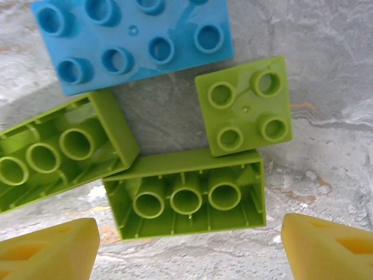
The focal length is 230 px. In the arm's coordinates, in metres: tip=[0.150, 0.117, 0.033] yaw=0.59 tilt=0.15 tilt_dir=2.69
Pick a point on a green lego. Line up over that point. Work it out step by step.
Green lego: at (184, 195)
Spot straight below the gripper: (190, 219)
Error right in the picture ≈ -0.003 m
Error up in the picture ≈ 0.008 m
Picture right, in the arm's axes = (cos(yaw), sin(yaw)) = (cos(0.59), sin(0.59)) = (0.831, 0.556)
Picture up, in the arm's axes = (-sin(yaw), cos(yaw)) = (-0.556, 0.831)
Move = error right × picture right + error up × picture up = -0.003 × (0.831, 0.556) + 0.008 × (-0.556, 0.831) = (-0.007, 0.005) m
Goal = tip + move = (0.150, 0.117) + (-0.007, 0.005) = (0.143, 0.122) m
Length of the move = √((-0.007)² + 0.005²) = 0.009 m
Lined up before moving (within 0.02 m)? 0.009 < 0.02, so yes
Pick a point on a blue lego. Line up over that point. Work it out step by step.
Blue lego: at (137, 40)
Spot straight below the gripper: (190, 219)
Error right in the picture ≈ -0.017 m
Error up in the picture ≈ 0.070 m
Picture right, in the arm's axes = (cos(yaw), sin(yaw)) = (cos(0.59), sin(0.59)) = (0.831, 0.556)
Picture up, in the arm's axes = (-sin(yaw), cos(yaw)) = (-0.556, 0.831)
Move = error right × picture right + error up × picture up = -0.017 × (0.831, 0.556) + 0.070 × (-0.556, 0.831) = (-0.053, 0.049) m
Goal = tip + move = (0.150, 0.117) + (-0.053, 0.049) = (0.097, 0.166) m
Length of the move = √((-0.053)² + 0.049²) = 0.072 m
Lined up before moving (within 0.02 m)? 0.072 ≥ 0.02, so no
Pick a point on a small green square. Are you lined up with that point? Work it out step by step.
Small green square: at (245, 107)
Spot straight below the gripper: (190, 219)
Error right in the picture ≈ 0.020 m
Error up in the picture ≈ 0.048 m
Picture right, in the arm's axes = (cos(yaw), sin(yaw)) = (cos(0.59), sin(0.59)) = (0.831, 0.556)
Picture up, in the arm's axes = (-sin(yaw), cos(yaw)) = (-0.556, 0.831)
Move = error right × picture right + error up × picture up = 0.020 × (0.831, 0.556) + 0.048 × (-0.556, 0.831) = (-0.010, 0.051) m
Goal = tip + move = (0.150, 0.117) + (-0.010, 0.051) = (0.140, 0.168) m
Length of the move = √((-0.010)² + 0.051²) = 0.052 m
Lined up (within 0.02 m)? 0.052 ≥ 0.02, so no
